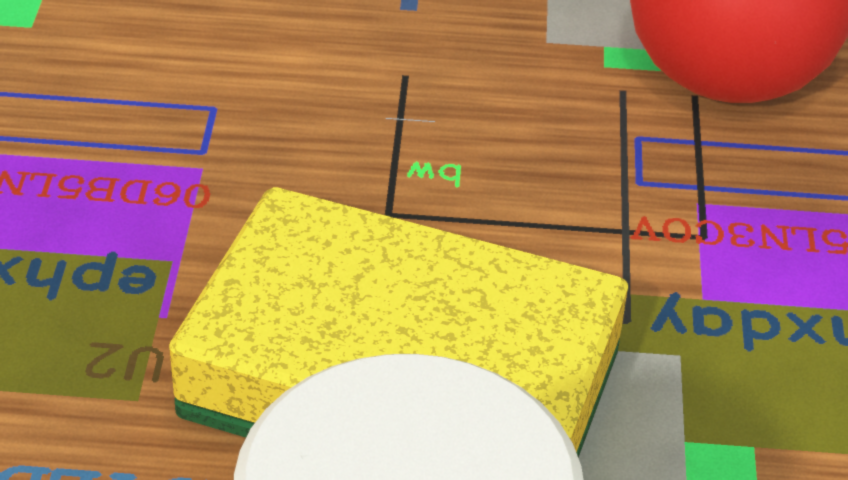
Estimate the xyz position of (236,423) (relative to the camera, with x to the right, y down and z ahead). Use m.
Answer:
(-0.048, 0.047, 0.459)

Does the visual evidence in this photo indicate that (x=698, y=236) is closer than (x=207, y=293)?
No

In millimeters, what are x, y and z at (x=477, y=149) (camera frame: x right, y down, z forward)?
(16, -28, 549)

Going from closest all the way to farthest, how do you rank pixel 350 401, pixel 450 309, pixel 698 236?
pixel 350 401
pixel 450 309
pixel 698 236

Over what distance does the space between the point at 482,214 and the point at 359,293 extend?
76 millimetres

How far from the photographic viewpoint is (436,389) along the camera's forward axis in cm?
30.0

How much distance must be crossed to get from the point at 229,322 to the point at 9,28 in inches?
7.11

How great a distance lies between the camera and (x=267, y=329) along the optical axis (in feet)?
1.485

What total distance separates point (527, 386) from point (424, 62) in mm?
168

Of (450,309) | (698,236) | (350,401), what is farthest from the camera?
(698,236)

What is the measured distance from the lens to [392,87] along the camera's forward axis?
0.569 meters

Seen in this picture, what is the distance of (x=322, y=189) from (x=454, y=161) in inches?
1.65

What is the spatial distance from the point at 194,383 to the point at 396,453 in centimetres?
17.2

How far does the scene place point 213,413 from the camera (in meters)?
0.460

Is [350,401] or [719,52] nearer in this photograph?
[350,401]

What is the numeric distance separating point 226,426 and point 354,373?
0.165m

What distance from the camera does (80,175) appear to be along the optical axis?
53.4 cm

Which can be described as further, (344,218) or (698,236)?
(698,236)

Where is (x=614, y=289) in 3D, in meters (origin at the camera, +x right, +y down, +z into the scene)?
(0.049, 0.013, 0.467)

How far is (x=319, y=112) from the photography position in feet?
1.835

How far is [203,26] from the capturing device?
0.590 m

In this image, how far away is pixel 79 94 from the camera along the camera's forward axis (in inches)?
22.11

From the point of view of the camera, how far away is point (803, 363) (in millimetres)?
488
